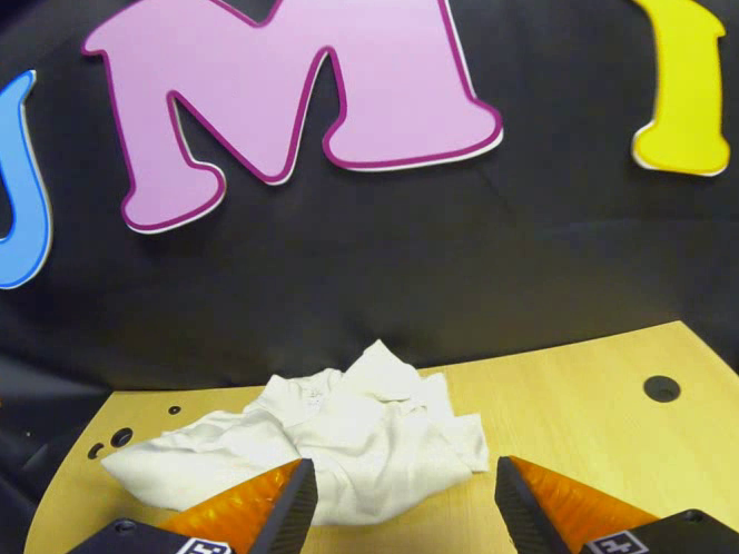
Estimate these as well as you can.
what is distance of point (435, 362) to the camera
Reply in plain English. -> Looks like 0.485 m.
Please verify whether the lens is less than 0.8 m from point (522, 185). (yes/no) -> yes
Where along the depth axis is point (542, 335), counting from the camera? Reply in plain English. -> Maybe 0.455 m.
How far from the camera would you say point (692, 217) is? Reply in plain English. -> Close to 0.327 m.
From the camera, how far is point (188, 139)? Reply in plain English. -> The depth is 0.268 m.
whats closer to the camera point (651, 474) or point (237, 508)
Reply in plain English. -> Point (237, 508), it seems.
